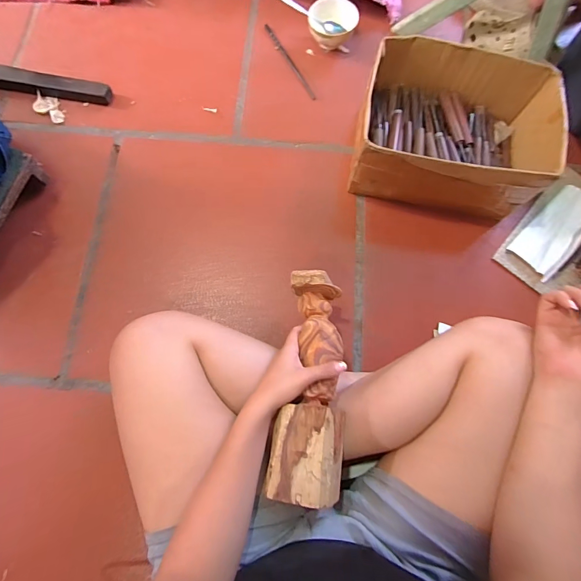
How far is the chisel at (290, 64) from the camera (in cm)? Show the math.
Opposite edges: (264, 24), (314, 99)
Physical span ~ 20.3 cm
Apparent span = sqrt((314 - 264)**2 + (99 - 24)**2) = 90 px
Focal length ~ 350 px
Depth = focal length * physical span / apparent span = 350 * 20.3 / 90 = 78.9 cm
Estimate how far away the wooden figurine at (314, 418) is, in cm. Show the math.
Opposite edges: (327, 273), (298, 505)
Physical span ~ 32.6 cm
Apparent span = sqrt((327 - 298)**2 + (505 - 273)**2) = 234 px
Depth = focal length * physical span / apparent span = 350 * 32.6 / 234 = 48.8 cm
